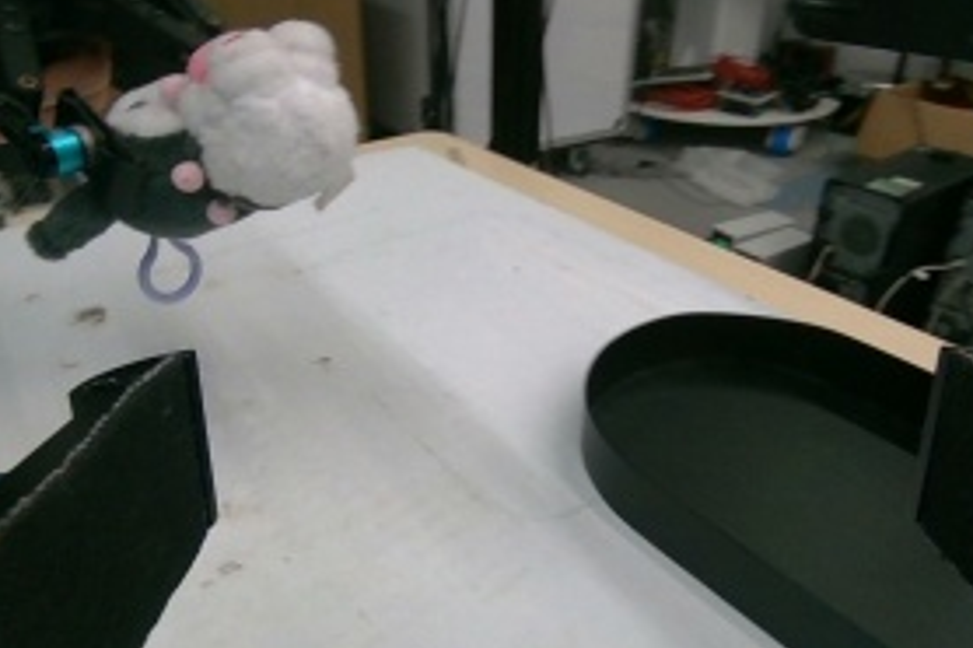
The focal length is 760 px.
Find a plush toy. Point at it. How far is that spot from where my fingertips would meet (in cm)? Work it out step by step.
Where the fingertips would meet: at (539, 393), depth ≈ 11.2 cm
Plush toy: at (229, 138), depth ≈ 22.8 cm
Ahead = object depth − fingertip depth = 22.8 − 11.2 = 11.6 cm
Right of the fingertips ≈ -8.4 cm
Down from the fingertips ≈ -7.0 cm
Distance = √(ahead² + right² + down²) = √(11.6² + (-8.4)² + (-7.0)²) = 15.9 cm
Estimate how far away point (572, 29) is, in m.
2.412
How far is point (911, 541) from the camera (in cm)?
29.6
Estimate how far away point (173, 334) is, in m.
0.435
